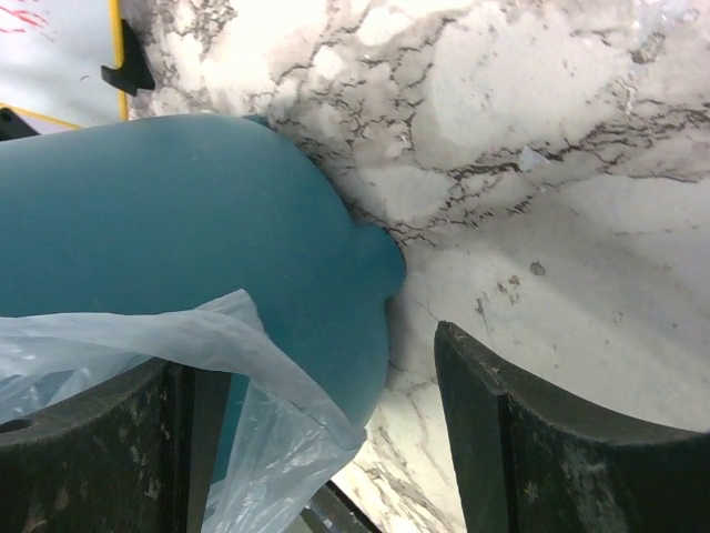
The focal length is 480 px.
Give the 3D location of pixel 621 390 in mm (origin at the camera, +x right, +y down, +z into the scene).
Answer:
(86, 40, 155)

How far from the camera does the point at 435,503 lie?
0.290 metres

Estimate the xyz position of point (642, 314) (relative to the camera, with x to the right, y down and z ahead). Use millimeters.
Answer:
(84, 14, 140)

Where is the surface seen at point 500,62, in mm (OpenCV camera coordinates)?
(44, -62, 146)

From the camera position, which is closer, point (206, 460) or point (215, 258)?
point (206, 460)

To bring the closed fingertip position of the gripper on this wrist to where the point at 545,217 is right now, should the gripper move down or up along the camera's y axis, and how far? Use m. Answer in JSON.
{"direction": "up", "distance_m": 0.036}

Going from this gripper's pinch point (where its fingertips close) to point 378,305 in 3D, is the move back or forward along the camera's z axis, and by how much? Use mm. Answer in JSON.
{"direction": "forward", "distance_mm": 70}

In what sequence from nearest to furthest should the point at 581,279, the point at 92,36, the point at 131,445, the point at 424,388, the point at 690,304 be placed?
the point at 131,445 < the point at 690,304 < the point at 581,279 < the point at 424,388 < the point at 92,36

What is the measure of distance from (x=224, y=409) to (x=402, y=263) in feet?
0.363

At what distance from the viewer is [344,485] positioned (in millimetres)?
411

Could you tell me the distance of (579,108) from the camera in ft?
0.434

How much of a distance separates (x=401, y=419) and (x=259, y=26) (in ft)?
0.750

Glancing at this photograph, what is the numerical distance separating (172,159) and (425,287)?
11.8cm

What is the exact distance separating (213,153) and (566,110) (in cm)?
13.0

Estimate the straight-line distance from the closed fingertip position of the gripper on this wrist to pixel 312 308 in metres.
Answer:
0.033

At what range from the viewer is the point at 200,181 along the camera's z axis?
17.7cm

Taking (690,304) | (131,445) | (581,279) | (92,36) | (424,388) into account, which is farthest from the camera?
(92,36)

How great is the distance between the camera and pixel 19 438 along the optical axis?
0.198 ft

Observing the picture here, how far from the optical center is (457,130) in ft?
0.554

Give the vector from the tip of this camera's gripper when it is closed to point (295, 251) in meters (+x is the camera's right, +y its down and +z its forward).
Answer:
(-0.015, -0.025, 0.034)

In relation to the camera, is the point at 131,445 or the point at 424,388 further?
the point at 424,388

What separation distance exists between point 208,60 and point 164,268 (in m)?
0.208

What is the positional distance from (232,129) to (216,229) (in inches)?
2.78

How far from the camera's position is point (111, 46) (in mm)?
370

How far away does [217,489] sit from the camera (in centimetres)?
15.4

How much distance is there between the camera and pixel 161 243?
6.10 inches

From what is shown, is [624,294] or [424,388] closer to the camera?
[624,294]
